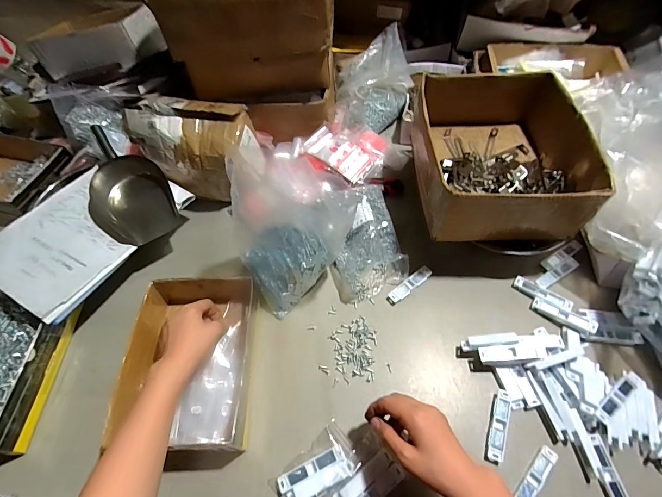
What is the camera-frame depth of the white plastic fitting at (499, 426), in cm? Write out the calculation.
Opposite edges: (504, 390), (492, 463)
Actual span across the view ≈ 10.9 cm
Apparent span = √((504 - 492)² + (463 - 390)²) = 74 px
Focal length ≈ 350 px
Distance = focal length × actual span / apparent span = 350 × 10.9 / 74 = 51.6 cm
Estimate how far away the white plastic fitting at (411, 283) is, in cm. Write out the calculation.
Opposite edges: (388, 302), (429, 269)
Actual span across the view ≈ 9.7 cm
Apparent span = √((429 - 388)² + (302 - 269)²) = 53 px
Distance = focal length × actual span / apparent span = 350 × 9.7 / 53 = 64.1 cm
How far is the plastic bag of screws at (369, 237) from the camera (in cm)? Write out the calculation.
Opposite edges: (368, 184), (367, 299)
Actual span across the view ≈ 21.9 cm
Apparent span = √((368 - 367)² + (299 - 184)²) = 115 px
Distance = focal length × actual span / apparent span = 350 × 21.9 / 115 = 66.7 cm
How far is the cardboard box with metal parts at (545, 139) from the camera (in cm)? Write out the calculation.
Opposite edges: (412, 161), (606, 161)
Actual span across the view ≈ 34.5 cm
Apparent span = 606 - 412 = 194 px
Distance = focal length × actual span / apparent span = 350 × 34.5 / 194 = 62.2 cm
